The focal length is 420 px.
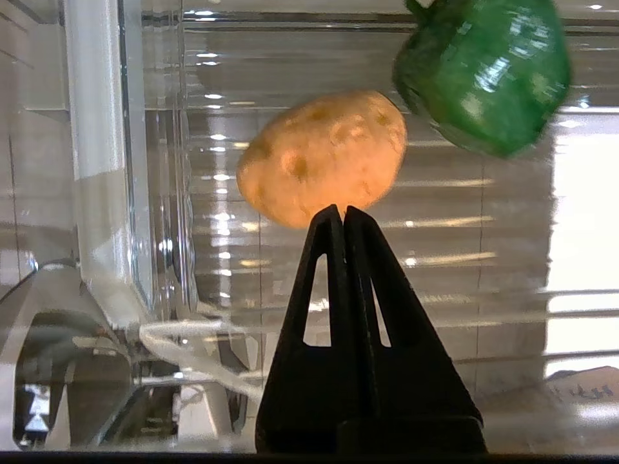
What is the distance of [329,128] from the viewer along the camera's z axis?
19.7cm

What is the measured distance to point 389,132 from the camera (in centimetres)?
20.3

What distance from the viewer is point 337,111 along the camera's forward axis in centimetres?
20.1

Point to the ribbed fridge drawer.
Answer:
(473, 258)

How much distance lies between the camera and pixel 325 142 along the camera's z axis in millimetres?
197

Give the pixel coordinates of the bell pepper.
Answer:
[483,71]

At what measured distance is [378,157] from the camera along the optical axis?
0.662 feet

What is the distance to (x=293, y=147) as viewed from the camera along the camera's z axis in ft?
0.651

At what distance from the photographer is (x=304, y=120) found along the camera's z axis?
0.202 metres
